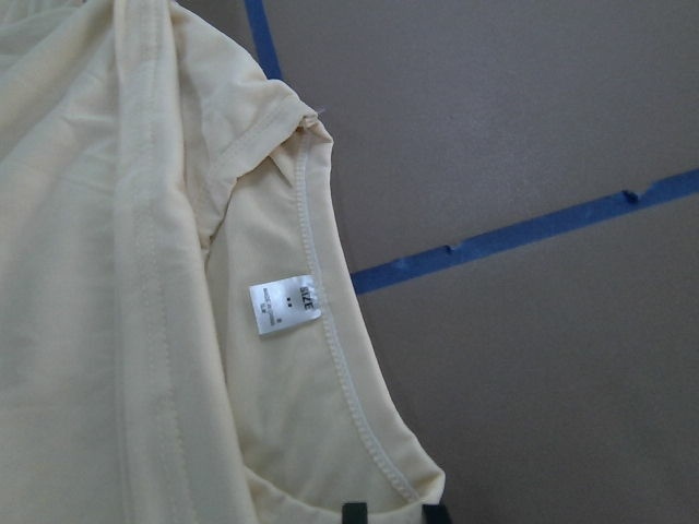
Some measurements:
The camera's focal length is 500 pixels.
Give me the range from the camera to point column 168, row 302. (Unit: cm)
About 20.1 cm.

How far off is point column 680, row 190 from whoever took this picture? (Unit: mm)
About 202 mm.

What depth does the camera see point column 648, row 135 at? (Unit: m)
About 0.214 m.

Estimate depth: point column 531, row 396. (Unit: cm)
About 17.9 cm.

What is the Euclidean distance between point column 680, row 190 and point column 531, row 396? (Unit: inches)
About 4.1 in.

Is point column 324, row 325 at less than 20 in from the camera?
Yes.

